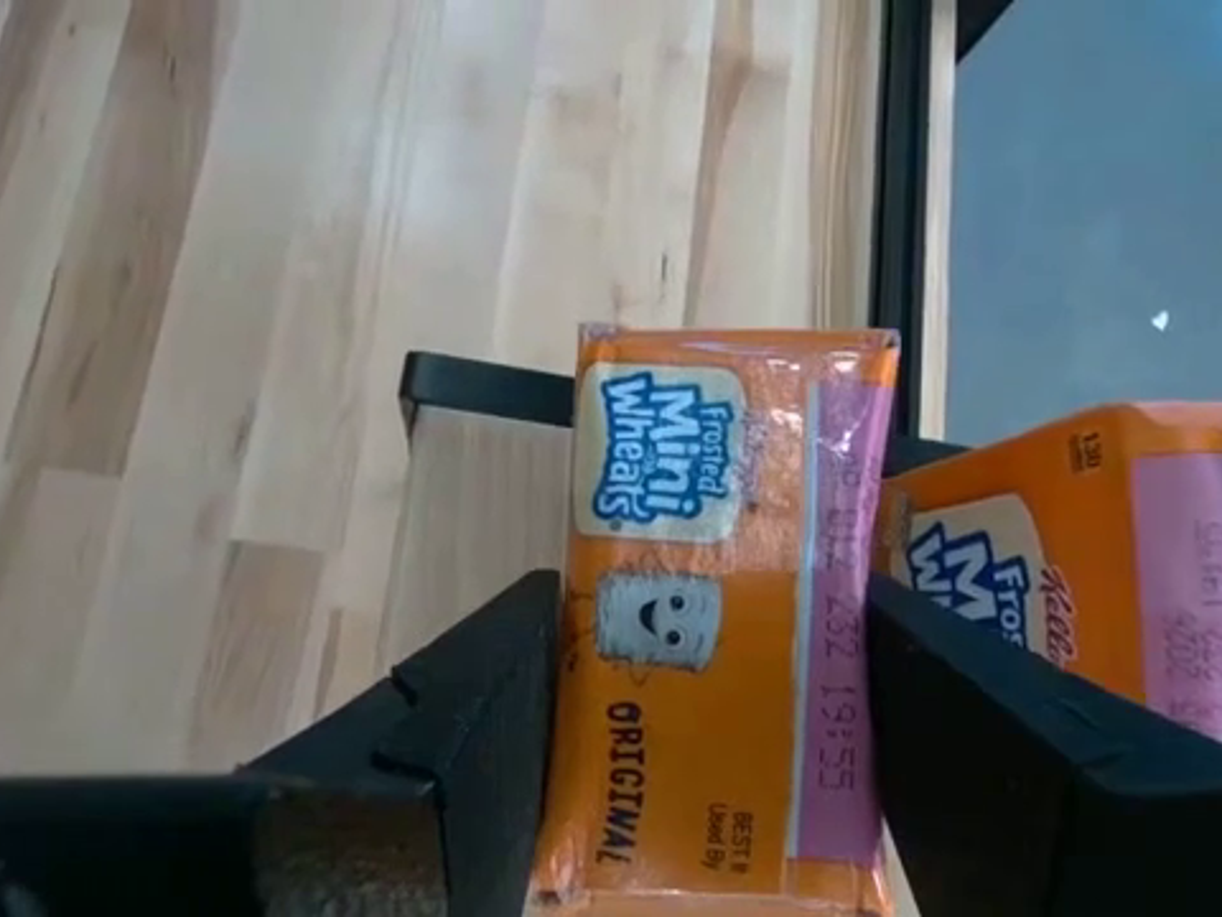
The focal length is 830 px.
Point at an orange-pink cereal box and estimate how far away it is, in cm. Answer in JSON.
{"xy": [721, 612], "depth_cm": 9.3}
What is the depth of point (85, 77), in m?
0.354
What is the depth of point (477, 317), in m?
0.374
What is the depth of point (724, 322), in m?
0.401
